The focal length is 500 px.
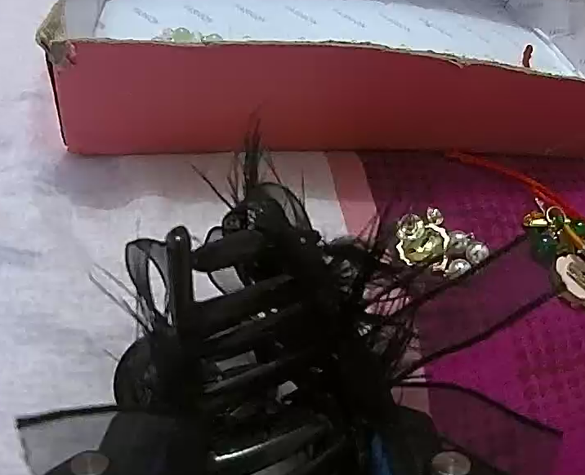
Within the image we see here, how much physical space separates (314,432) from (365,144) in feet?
0.37

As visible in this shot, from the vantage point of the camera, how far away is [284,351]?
9.4 centimetres

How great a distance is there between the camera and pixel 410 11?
0.27 meters

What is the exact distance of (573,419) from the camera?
127mm

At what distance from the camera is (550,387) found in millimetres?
132

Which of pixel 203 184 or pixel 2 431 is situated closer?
pixel 2 431

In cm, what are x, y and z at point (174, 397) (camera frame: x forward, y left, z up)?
(9.0, 2.2, -3.0)

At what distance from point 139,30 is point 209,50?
102mm

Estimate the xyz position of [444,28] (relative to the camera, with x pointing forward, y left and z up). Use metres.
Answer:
(0.260, -0.088, 0.119)

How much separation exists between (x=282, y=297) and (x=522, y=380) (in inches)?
3.34

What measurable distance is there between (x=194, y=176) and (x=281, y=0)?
0.465 ft

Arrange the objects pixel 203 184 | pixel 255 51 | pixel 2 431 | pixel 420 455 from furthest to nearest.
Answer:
pixel 203 184 > pixel 255 51 > pixel 2 431 > pixel 420 455

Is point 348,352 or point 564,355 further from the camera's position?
point 564,355

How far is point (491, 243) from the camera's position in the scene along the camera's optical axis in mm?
163

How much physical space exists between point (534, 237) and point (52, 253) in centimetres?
16.1

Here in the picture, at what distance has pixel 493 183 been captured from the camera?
183 mm

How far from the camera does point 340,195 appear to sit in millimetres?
167

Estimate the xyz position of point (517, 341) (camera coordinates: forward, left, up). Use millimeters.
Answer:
(140, -69, -31)

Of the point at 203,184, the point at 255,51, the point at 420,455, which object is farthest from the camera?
the point at 203,184

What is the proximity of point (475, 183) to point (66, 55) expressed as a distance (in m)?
0.15

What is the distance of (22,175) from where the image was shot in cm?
15.2

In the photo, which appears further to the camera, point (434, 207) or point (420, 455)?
point (434, 207)

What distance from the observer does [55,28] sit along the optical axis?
0.13m
